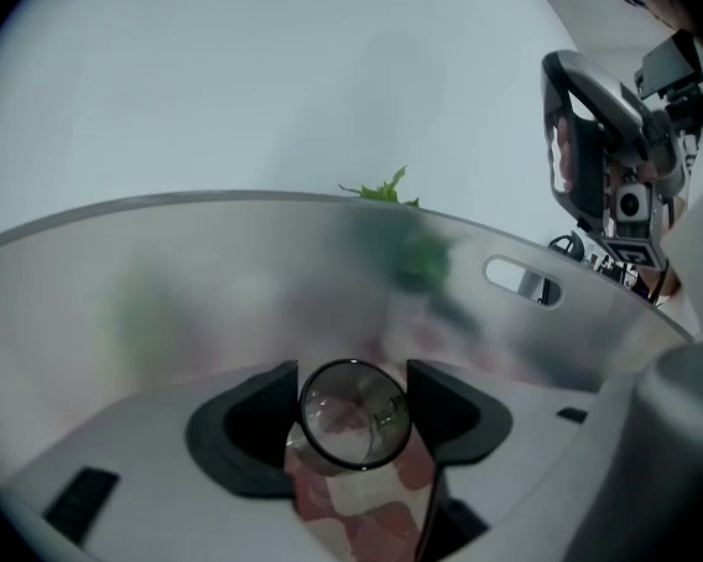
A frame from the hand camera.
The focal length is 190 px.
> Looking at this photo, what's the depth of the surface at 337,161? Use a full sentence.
The camera sees the surface at 337,161 at a depth of 31.0 cm.
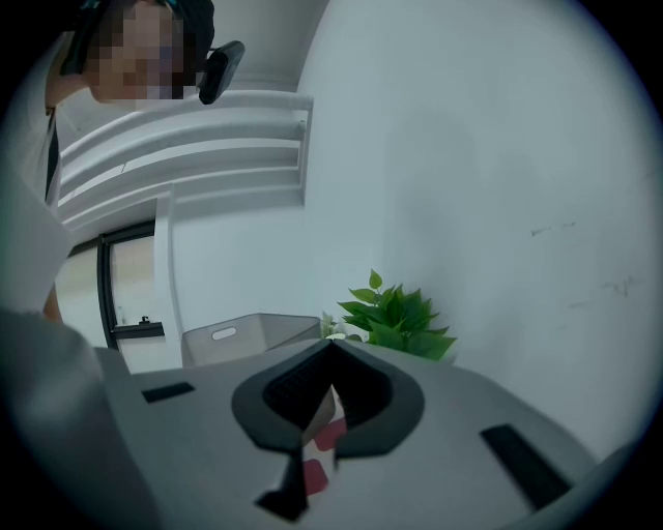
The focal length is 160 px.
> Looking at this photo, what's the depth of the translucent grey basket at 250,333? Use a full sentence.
The camera sees the translucent grey basket at 250,333 at a depth of 46.7 cm.
